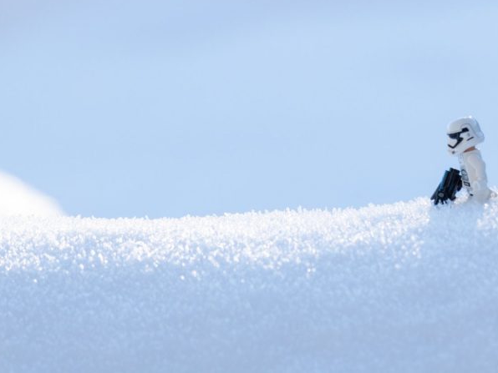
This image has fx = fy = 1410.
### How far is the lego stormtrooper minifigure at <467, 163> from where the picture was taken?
approx. 17.6 inches

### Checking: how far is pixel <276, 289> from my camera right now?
approx. 16.5 inches

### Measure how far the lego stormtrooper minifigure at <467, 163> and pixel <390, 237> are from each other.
approx. 1.4 inches

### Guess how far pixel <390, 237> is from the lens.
approx. 17.1 inches

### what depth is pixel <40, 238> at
approx. 17.6 inches

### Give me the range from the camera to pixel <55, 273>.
approx. 17.0 inches

